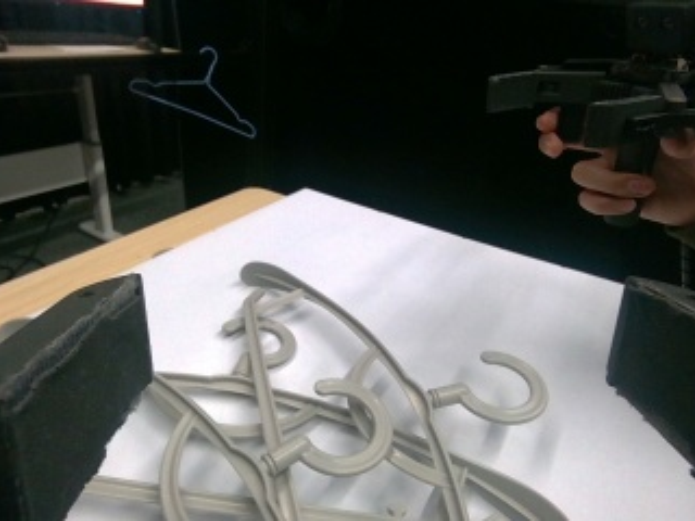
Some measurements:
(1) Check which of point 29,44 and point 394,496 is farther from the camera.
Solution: point 29,44
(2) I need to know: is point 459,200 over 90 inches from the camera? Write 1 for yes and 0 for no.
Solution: 0
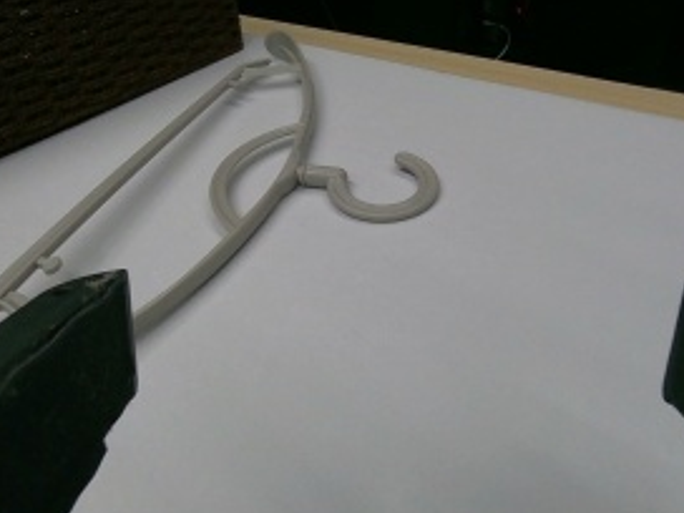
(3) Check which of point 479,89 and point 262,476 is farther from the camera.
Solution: point 479,89
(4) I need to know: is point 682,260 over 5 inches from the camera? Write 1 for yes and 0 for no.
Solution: 1
